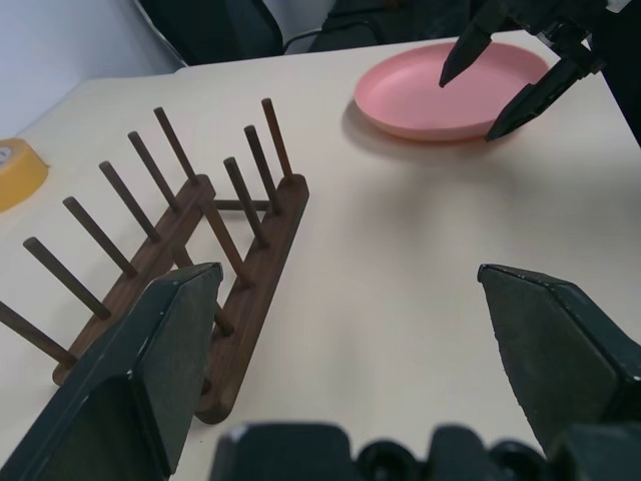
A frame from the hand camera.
What is the distance between the camera and point 493,320, in centimetres? Format: JSON
=> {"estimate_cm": 10.0}
From the camera, how far is point 327,139, in centimetres? Format: JSON
=> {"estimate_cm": 40.1}
Point 112,25 from point 201,184, distance, in centimetres? Format: JSON
=> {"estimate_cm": 60.5}
Work out how far point 414,89 is from the camera's viewpoint. Answer in centimetres. Format: JSON
=> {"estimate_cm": 43.2}
Point 201,184 or point 112,25: which one is farther away from the camera? Format: JSON
=> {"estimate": "point 112,25"}
Who is nearer to the camera, point 293,256 or point 196,54? Format: JSON
=> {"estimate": "point 293,256"}
Please estimate how far point 493,320 lies from point 414,89. Answer in centimetres. Format: JSON
=> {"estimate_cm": 38.7}
